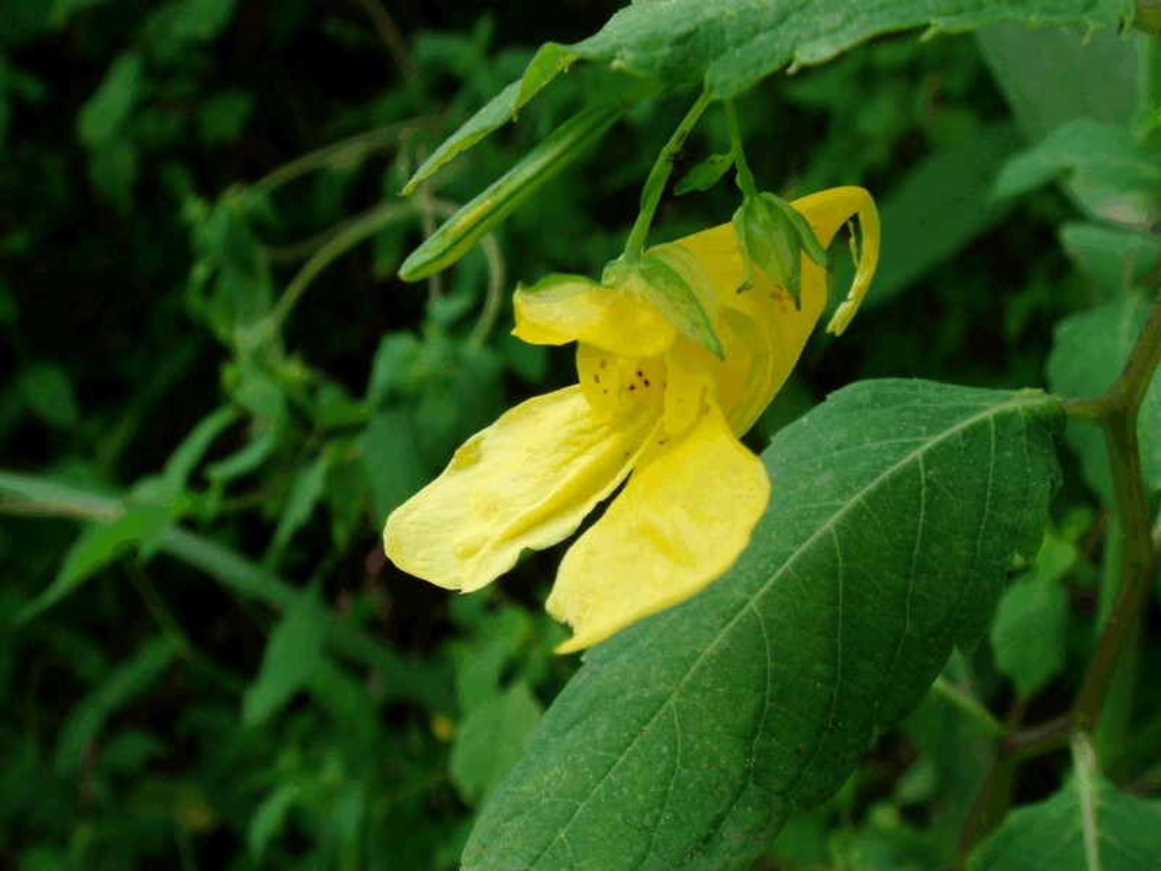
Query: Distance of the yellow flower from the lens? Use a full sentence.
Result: Along the camera's viewing axis, the yellow flower is 12.7 centimetres out.
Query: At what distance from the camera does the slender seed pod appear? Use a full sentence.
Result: The distance from the camera to the slender seed pod is 11.6 centimetres.
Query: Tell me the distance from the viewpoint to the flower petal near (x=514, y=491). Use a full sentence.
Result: The z-distance from the camera to the flower petal near (x=514, y=491) is 12.6 centimetres.
